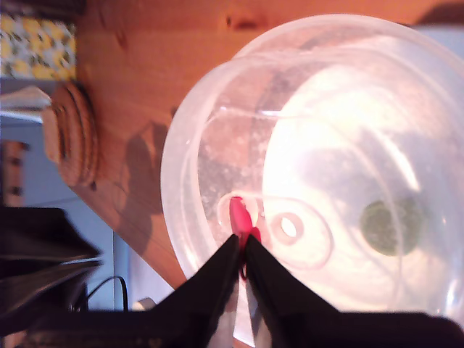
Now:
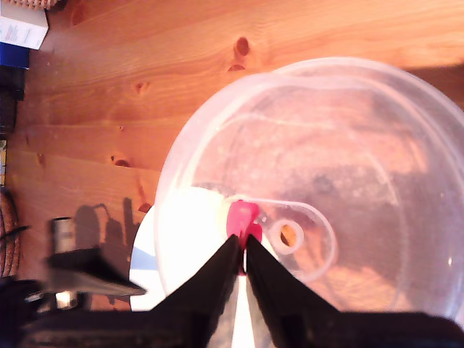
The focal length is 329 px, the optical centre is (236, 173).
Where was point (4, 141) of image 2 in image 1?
[73, 26]
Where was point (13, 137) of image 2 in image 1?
[83, 19]
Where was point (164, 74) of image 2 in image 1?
out of view
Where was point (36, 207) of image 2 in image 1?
[118, 101]
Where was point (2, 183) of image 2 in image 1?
[74, 76]
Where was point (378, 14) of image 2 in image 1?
out of view
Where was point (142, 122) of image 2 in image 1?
out of view
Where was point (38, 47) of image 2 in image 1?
out of view
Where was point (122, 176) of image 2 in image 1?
[245, 45]
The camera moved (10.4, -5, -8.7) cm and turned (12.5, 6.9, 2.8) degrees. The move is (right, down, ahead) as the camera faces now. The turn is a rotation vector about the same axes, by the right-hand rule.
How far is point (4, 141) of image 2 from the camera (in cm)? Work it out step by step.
Match in image 1: (73, 26)
Lens distortion: small
With the camera's turn undone = (73, 26) rotated by (-12.5, -6.9, -2.8) degrees = (28, 108)
Disparity in y = 108 - 141 = -33 px
Pixels from centre = 108 - 173 = -65 px
Depth = (focal length × move down - pixels from centre × move ahead) / disparity = (329 × (-5) - (-65) × (-8.7)) / (-33) = (-1645 - 565.5) / (-33) = -2210.5 / (-33) = 67.0 cm
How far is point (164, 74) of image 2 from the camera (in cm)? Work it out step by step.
Match in image 1: out of view, so can't triangulate
Depth ≈ 34.3 cm
